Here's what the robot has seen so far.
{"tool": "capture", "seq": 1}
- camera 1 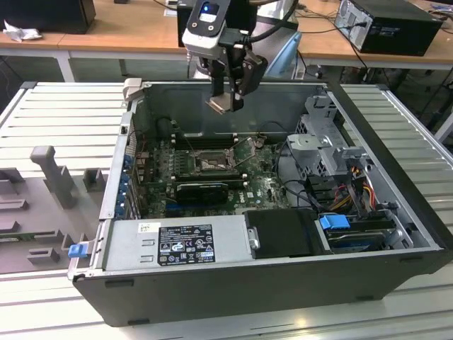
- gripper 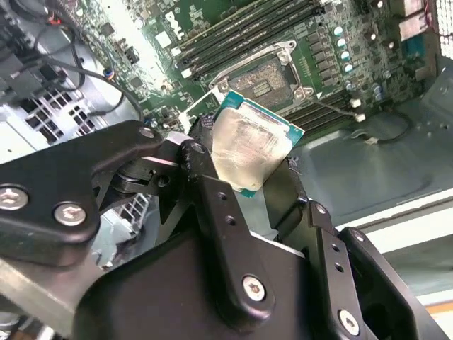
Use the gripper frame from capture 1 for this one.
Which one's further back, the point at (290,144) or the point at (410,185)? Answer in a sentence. My answer is the point at (410,185).
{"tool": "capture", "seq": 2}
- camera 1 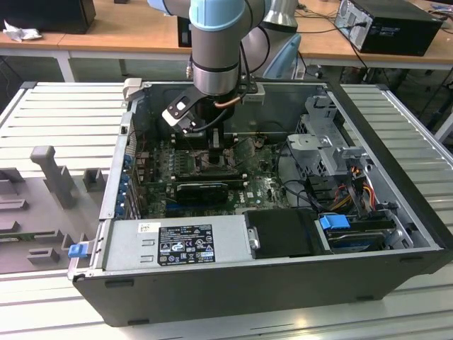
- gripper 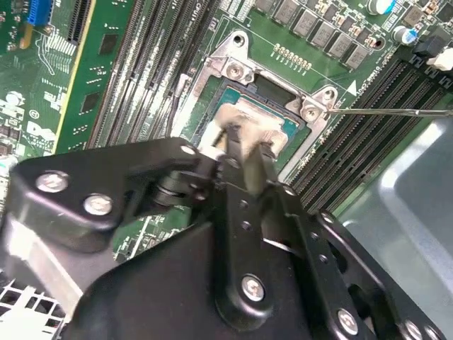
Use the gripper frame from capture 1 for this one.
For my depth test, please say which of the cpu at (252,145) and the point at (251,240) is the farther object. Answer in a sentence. It would be the cpu at (252,145).
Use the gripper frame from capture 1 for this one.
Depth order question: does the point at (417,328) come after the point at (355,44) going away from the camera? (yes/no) no
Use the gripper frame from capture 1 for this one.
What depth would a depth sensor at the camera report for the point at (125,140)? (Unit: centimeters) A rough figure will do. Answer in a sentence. The camera is 9cm from the point at (125,140).
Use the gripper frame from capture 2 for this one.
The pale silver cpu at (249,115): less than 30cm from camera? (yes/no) yes
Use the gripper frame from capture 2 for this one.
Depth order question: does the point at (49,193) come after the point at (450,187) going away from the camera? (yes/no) no
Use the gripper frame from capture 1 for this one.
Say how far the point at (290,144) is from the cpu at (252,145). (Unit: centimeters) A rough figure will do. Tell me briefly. ~2cm
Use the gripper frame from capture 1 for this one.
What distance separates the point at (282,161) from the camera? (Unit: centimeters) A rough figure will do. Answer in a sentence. The depth is 15cm.
